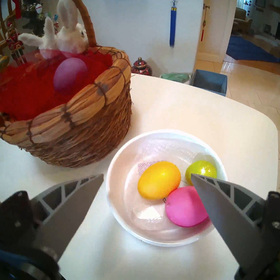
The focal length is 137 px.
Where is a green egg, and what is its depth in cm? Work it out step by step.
Position in the image: (200, 169)
Opposite edges: (185, 176), (214, 166)
Span in the image = sqrt((214 - 185)**2 + (176 - 166)**2) = 31 px
True span ~ 3.7 cm
Depth = focal length * true span / span in the image = 137 * 3.7 / 31 = 16.4 cm
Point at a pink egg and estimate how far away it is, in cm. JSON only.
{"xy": [182, 208], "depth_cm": 13.1}
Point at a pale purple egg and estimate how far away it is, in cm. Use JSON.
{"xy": [71, 73], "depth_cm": 16.1}
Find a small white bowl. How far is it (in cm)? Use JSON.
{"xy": [118, 188], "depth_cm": 16.6}
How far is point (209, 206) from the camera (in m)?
0.083
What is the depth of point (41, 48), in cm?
20.9
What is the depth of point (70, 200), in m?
0.067
